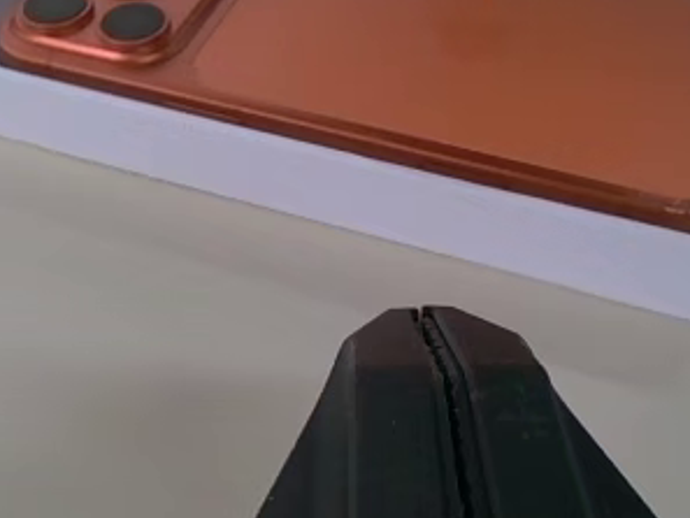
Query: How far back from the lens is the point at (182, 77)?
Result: 0.185m
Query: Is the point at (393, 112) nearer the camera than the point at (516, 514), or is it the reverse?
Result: the point at (516, 514)
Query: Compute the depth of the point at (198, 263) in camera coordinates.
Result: 0.177m
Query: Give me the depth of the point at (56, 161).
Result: 0.197m
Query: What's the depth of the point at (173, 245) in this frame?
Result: 0.180m
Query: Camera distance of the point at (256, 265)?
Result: 0.177m
